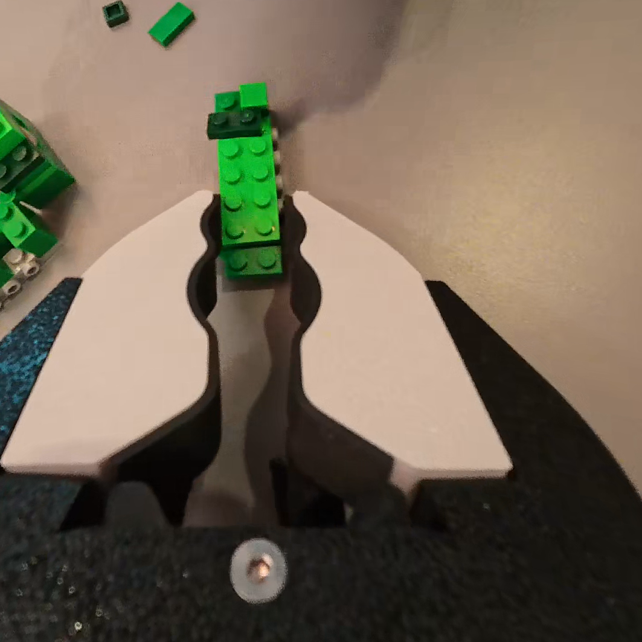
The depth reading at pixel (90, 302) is 8.5 cm.
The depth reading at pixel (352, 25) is 15.1 cm.
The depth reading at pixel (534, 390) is 8.2 cm.
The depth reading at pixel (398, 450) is 7.1 cm.
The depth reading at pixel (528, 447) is 7.5 cm.
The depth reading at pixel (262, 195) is 12.9 cm.
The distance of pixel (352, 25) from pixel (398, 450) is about 14.0 cm.
